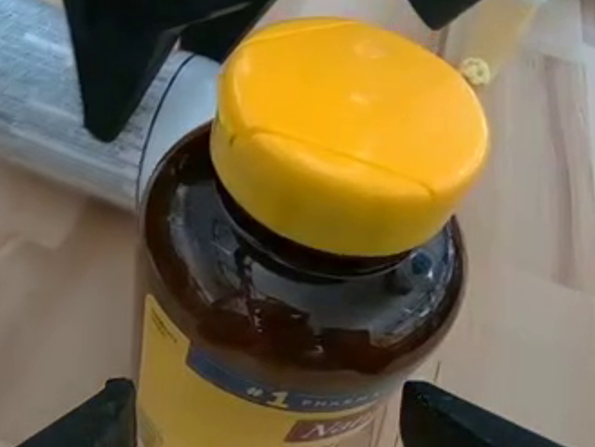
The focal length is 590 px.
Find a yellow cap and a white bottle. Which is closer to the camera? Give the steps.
Yellow cap: pixel (348, 133), depth ≈ 9.3 cm
White bottle: pixel (11, 91), depth ≈ 21.3 cm
Depths: 9.3 < 21.3
Closer: yellow cap
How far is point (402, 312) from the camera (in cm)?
11.5
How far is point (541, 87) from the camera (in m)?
0.360
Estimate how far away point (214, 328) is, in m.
0.111
